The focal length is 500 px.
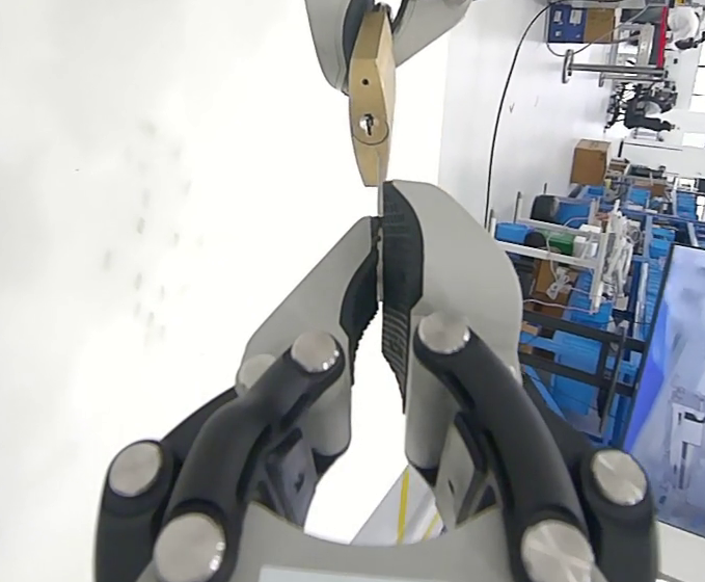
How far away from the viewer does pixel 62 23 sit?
7.57 inches

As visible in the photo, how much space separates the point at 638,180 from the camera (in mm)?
6331

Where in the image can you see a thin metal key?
[381, 204]

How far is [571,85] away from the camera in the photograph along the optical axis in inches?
177.89

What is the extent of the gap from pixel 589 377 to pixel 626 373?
0.778 ft

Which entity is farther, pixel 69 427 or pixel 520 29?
pixel 520 29

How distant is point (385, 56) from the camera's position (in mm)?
157

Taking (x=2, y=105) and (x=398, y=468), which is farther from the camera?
(x=398, y=468)

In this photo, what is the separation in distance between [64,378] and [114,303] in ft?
0.141

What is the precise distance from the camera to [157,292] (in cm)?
27.9

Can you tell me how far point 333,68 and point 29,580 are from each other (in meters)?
0.303

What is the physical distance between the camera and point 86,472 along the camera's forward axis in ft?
0.915

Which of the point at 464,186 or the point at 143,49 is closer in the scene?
the point at 143,49

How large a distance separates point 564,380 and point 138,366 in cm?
311.2

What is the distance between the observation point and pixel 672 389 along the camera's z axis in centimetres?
224.7

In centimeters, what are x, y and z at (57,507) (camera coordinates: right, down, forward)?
(-15.5, 11.5, 27.0)

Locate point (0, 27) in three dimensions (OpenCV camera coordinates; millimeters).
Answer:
(-139, -102, 175)

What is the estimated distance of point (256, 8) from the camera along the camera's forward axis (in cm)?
27.0
